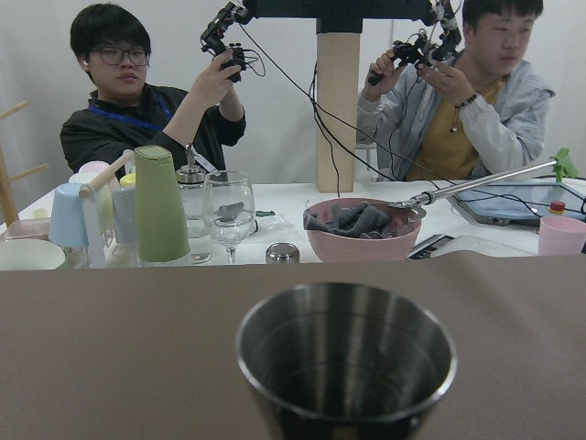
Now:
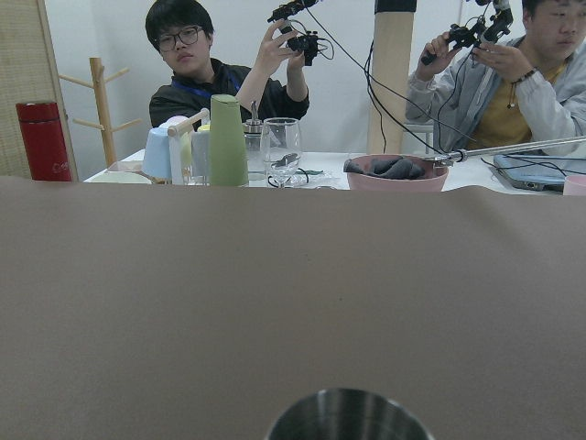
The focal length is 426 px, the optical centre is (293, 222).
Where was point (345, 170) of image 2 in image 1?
[306, 226]
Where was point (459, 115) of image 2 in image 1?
[403, 132]
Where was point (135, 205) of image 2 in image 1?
[33, 315]
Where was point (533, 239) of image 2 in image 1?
[556, 335]
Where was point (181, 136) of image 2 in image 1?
[99, 190]
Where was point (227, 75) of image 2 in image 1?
[155, 98]
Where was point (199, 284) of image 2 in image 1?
out of view
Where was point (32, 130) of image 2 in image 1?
out of view
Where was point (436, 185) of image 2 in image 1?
[411, 240]
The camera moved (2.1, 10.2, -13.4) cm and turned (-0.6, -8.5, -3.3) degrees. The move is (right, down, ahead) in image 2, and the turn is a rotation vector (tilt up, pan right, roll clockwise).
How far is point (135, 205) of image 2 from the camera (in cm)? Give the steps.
Match in image 1: (33, 315)
Lens distortion: small
Corrected for the turn = (33, 315) rotated by (0.6, 8.5, 3.3) degrees = (109, 291)
Disparity in y = 291 - 205 = 86 px
Pixels from centre = 291 - 222 = 69 px
Depth = (focal length * move down - pixels from centre * move ahead) / disparity = (426 * 10.2 - 69 * (-13.4)) / 86 = (4345.2 - (-924.6)) / 86 = 5269.8 / 86 = 61.3 cm
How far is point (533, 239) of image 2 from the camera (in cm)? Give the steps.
Match in image 1: (556, 335)
Lens distortion: small
Corrected for the turn = (556, 335) rotated by (0.6, 8.5, 3.3) degrees = (644, 361)
Disparity in y = 361 - 239 = 122 px
Pixels from centre = 361 - 222 = 139 px
Depth = (focal length * move down - pixels from centre * move ahead) / disparity = (426 * 10.2 - 139 * (-13.4)) / 122 = (4345.2 - (-1862.6)) / 122 = 6207.8 / 122 = 50.9 cm
